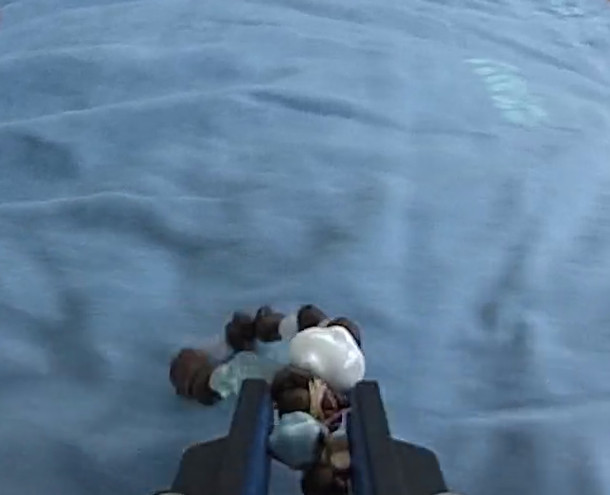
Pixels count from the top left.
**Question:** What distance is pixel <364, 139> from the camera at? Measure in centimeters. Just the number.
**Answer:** 27

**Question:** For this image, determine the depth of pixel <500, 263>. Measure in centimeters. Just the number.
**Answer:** 23

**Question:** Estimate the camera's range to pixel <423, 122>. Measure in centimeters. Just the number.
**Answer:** 30

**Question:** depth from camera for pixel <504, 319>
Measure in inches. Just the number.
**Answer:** 8

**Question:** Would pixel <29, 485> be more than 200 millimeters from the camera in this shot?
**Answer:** no

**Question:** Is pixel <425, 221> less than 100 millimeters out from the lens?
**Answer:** no

